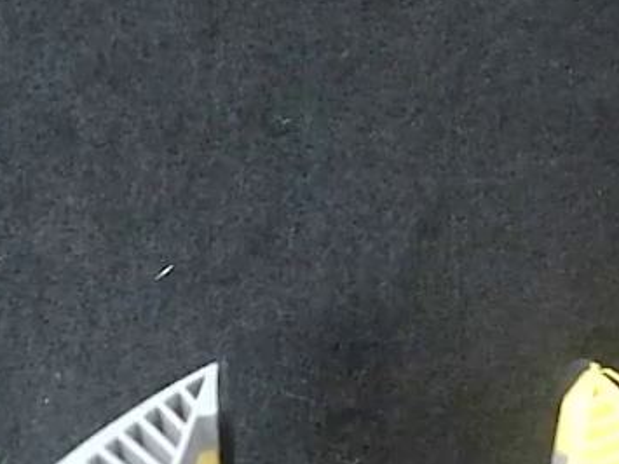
Operator: depth of the surface at [91, 182]
Robot: 17.2 cm, roughly.
Operator: Is the surface at [53, 283] nearer than 7 cm to the camera or not? (yes/no)
Robot: No
Operator: how far is it the surface at [53, 283] to the surface at [227, 91]
Robot: Roughly 5.7 cm in a straight line.
Operator: What's the camera depth reading for the surface at [452, 341]?
Robot: Maybe 16.0 cm.
Operator: What's the as-the-crow-flies distance from the surface at [584, 248] to the surface at [257, 409]?
Robot: Approximately 7.4 cm.
Operator: how about the surface at [257, 409], is it farther than 10 cm from the camera
(yes/no)
Robot: Yes
Operator: distance from camera to the surface at [227, 91]?
Robot: Estimated at 17.7 cm.
Operator: Find the distance between the surface at [584, 248] and the camera.
Robot: Around 16.4 cm.
